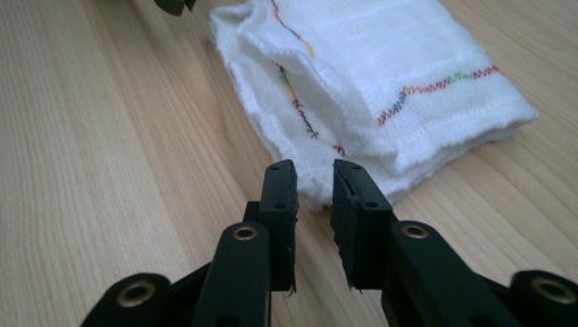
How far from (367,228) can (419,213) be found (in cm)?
7.9

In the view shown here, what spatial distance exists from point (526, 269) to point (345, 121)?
4.17 inches

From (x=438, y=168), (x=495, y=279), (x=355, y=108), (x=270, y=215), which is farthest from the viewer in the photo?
(x=438, y=168)

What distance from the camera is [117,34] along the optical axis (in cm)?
18.4

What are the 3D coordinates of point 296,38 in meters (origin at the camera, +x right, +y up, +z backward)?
(0.004, 0.055, -0.130)

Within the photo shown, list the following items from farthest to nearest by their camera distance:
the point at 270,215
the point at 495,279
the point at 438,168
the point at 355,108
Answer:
the point at 438,168 > the point at 495,279 > the point at 355,108 > the point at 270,215

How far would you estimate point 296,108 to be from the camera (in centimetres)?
11.2

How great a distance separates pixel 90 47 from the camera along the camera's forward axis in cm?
17.7

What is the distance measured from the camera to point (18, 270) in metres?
0.12

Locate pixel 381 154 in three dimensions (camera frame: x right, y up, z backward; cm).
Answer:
(3.9, 0.4, -12.5)

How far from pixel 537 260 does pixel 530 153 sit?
0.198 ft

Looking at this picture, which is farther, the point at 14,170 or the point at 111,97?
the point at 111,97

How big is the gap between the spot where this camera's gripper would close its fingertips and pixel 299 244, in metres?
0.03

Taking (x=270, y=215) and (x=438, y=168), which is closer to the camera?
(x=270, y=215)

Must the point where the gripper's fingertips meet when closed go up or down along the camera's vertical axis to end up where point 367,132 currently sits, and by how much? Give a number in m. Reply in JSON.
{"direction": "up", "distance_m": 0.018}

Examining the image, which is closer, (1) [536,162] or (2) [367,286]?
(2) [367,286]

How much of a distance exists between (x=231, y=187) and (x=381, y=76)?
88 mm

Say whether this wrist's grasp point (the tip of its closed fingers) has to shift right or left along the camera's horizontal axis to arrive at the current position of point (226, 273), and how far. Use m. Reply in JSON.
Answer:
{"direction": "left", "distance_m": 0.020}

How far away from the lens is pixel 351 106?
0.10 metres

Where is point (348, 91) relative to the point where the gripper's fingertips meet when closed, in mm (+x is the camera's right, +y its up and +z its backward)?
(12, 31, 9)

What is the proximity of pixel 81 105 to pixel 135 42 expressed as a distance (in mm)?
53

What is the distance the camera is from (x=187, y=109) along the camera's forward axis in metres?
0.16

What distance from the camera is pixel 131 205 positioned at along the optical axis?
0.13 metres

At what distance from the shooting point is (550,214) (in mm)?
141

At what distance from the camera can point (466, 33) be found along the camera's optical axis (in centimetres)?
16.0

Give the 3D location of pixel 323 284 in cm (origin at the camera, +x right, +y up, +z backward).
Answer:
(1.4, -4.9, -12.0)
